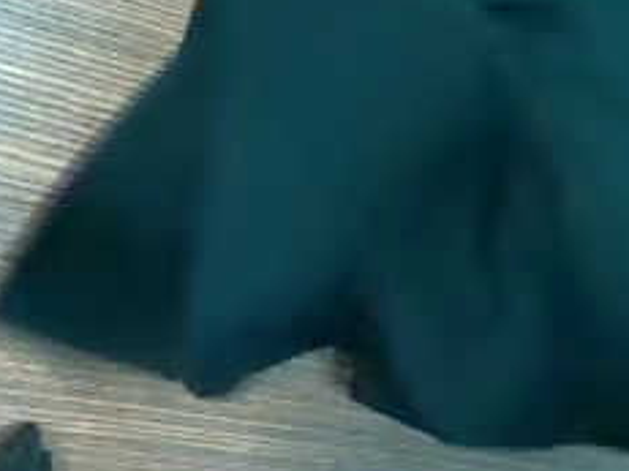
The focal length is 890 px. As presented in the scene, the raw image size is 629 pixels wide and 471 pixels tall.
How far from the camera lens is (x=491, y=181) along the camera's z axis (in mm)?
305

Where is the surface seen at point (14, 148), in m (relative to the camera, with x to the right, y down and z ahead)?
(-0.090, -0.027, 0.274)

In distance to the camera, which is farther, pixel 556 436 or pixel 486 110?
pixel 556 436

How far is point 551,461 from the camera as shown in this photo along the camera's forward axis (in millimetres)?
341

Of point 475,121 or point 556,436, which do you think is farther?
point 556,436

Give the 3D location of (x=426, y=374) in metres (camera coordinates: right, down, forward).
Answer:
(0.040, 0.048, 0.312)

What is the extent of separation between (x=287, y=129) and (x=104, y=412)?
10.8 centimetres

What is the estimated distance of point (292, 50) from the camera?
27.9 cm

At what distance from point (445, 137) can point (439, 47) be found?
0.100ft

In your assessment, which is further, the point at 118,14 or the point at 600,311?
the point at 600,311

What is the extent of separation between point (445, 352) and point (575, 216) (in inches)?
2.62

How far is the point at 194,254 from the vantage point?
285 millimetres

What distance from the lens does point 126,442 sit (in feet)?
0.980

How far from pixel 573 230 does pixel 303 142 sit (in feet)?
0.336

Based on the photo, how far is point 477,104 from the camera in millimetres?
296

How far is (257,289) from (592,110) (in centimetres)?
13.5

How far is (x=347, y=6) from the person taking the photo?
28.1cm

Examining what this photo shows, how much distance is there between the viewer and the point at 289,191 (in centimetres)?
28.6

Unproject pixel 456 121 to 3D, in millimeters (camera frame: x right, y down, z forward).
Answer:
(48, -39, 296)

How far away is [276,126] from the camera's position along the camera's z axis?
0.924ft

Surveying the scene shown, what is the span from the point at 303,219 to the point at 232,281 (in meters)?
0.030
